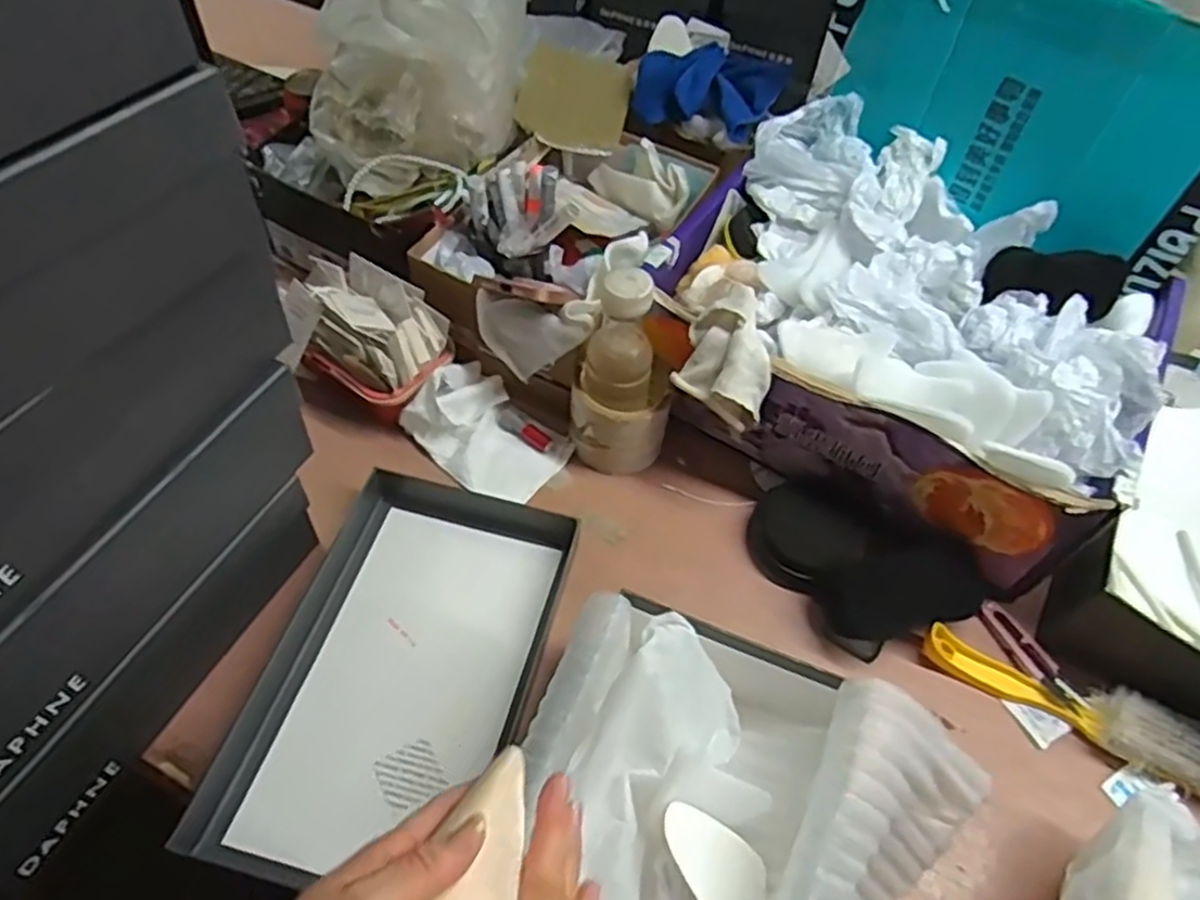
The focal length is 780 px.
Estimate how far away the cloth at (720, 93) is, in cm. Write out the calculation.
Endpoints: (637, 70), (777, 99)
Real span ≈ 15.4 cm
Span in pixels = √((777 − 637)² + (99 − 70)²) = 143 px
Distance = focal length × real span / span in pixels = 780 × 15.4 / 143 = 84.0 cm
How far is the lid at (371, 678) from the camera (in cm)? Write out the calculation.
Endpoints: (501, 500), (289, 887)
Real span ≈ 32.9 cm
Span in pixels = √((501 − 289)² + (887 − 500)²) = 441 px
Distance = focal length × real span / span in pixels = 780 × 32.9 / 441 = 58.2 cm
